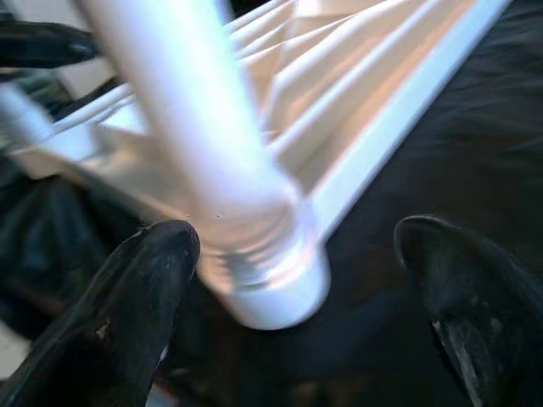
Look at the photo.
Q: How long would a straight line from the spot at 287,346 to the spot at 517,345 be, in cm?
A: 9.5 cm
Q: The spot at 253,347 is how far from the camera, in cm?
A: 14.5 cm
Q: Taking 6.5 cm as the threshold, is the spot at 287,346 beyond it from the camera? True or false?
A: true
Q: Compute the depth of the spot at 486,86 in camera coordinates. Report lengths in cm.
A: 24.5 cm
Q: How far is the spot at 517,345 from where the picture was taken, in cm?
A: 6.1 cm
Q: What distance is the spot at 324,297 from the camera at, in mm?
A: 152 mm
